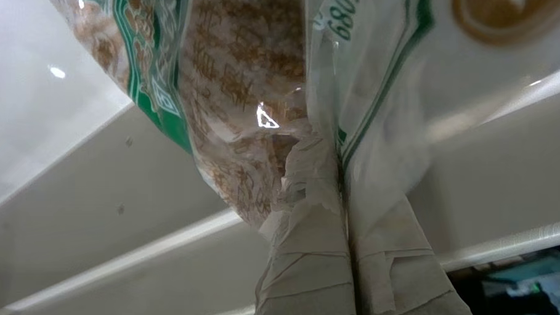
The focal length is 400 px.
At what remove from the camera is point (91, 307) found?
1.066 feet

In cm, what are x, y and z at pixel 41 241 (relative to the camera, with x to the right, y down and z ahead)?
(-24.4, 8.6, 41.7)

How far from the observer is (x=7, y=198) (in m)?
0.53

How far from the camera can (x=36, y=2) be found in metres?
0.28

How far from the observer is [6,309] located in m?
0.42

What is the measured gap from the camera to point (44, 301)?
381mm

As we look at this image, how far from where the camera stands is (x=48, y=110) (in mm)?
382

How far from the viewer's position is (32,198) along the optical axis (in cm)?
47.6

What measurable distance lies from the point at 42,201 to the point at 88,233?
134 mm

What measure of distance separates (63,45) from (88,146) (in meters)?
0.14

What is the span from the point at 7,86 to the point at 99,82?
0.08 meters

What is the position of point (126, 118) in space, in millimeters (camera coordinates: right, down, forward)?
(-145, -37, 384)

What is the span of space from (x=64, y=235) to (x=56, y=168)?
3.92 inches

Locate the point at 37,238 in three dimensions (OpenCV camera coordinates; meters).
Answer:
(-0.254, 0.086, 0.426)

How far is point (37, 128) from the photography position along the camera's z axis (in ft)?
1.34

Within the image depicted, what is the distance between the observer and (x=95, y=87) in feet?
1.17
